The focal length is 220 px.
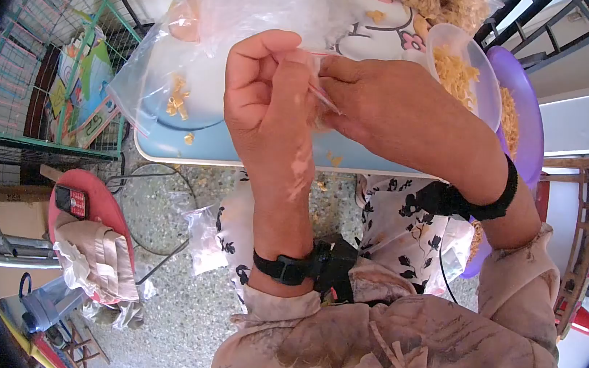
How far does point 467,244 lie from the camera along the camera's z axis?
0.491 m

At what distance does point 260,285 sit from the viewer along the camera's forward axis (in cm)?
23.0

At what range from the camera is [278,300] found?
228 mm

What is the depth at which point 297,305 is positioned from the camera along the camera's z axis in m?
0.236

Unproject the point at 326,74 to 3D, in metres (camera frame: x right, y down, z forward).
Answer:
(0.026, -0.090, 0.168)

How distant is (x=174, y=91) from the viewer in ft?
0.784

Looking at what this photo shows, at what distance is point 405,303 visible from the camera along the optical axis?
0.820 ft

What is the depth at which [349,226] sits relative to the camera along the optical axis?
842 millimetres

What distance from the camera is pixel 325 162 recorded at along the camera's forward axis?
285mm

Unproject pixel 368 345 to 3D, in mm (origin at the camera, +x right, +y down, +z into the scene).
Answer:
(70, 161, 169)

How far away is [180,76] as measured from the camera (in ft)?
0.796
